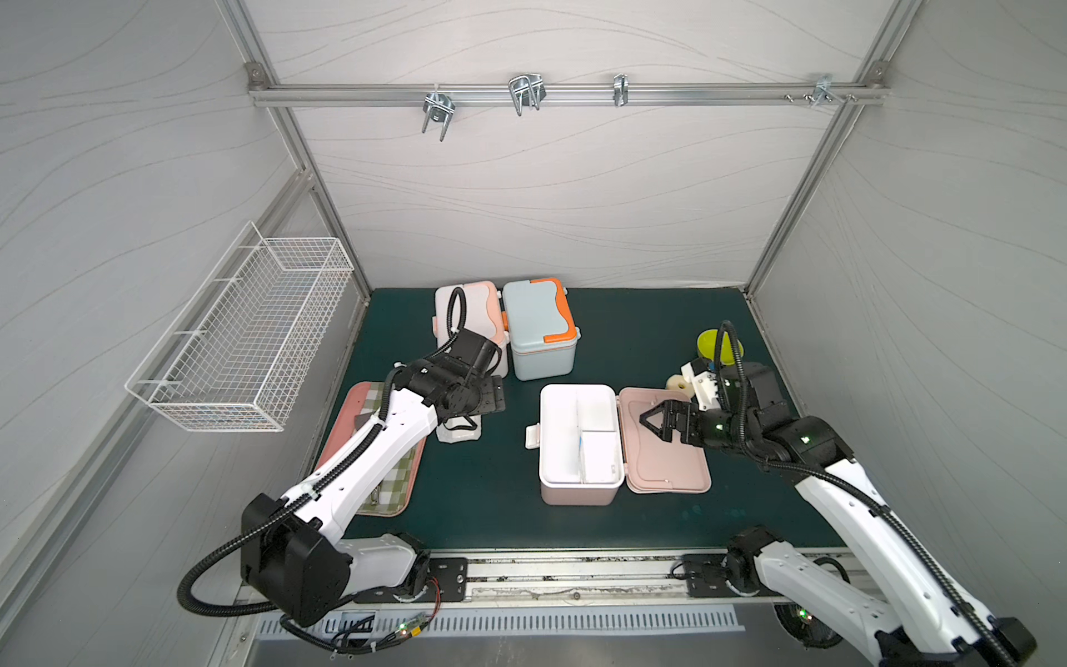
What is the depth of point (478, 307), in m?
1.00
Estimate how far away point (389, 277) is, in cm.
123.7
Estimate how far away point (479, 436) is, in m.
0.93
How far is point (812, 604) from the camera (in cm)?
55.5
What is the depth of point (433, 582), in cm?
74.4
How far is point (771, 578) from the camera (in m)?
0.62
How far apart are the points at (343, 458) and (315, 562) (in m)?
0.10
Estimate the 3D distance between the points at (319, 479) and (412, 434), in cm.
10.9
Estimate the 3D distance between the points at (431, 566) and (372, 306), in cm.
75.2
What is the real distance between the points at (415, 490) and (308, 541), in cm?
49.5
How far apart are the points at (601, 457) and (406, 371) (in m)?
0.43
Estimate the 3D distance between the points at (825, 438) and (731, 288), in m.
0.84
